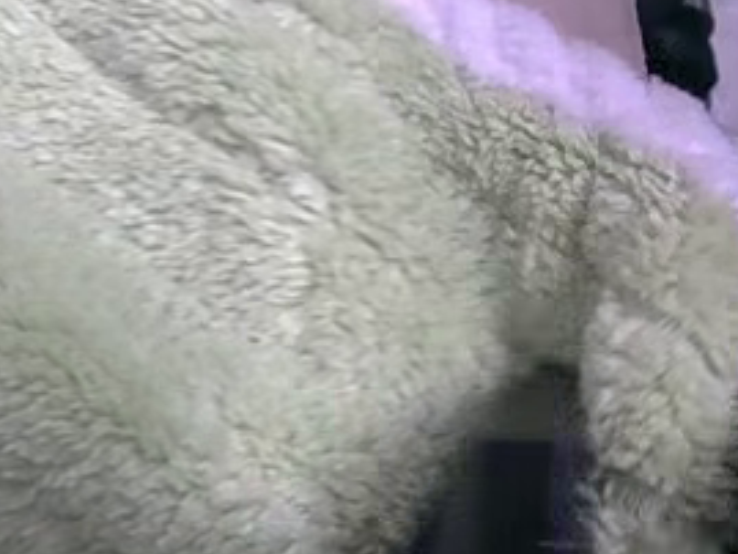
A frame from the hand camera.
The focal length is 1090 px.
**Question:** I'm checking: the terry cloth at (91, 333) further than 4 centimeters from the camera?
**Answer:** Yes

